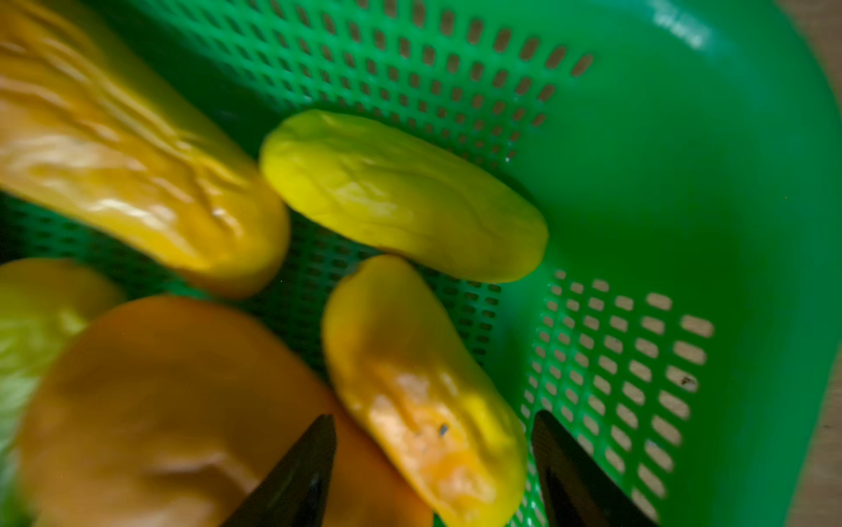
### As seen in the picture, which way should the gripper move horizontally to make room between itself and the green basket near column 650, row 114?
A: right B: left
B

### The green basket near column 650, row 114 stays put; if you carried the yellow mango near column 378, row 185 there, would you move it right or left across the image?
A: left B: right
B

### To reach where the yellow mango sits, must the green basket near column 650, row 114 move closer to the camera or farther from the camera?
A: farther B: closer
A

